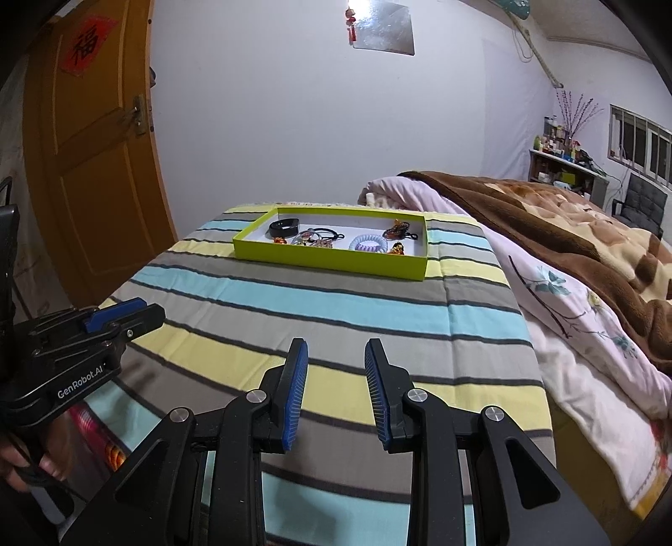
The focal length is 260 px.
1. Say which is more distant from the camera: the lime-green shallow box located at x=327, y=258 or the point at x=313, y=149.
point at x=313, y=149
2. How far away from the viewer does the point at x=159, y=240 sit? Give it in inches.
39.0
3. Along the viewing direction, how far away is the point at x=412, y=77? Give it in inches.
44.3
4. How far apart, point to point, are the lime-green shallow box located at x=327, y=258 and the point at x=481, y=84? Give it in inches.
76.2
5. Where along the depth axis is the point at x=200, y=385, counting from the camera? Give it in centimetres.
19.4
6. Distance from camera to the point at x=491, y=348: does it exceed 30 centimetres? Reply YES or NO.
NO
